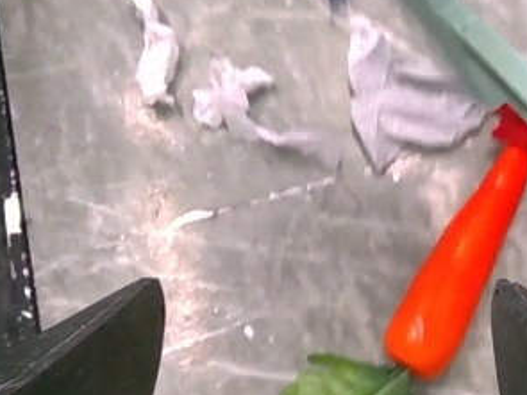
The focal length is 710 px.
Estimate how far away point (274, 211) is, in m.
0.476
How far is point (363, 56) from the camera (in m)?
0.486
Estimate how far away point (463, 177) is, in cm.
47.6
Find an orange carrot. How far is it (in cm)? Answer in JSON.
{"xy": [433, 317], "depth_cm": 41.5}
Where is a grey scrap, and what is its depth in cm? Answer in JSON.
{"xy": [409, 106], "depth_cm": 47.7}
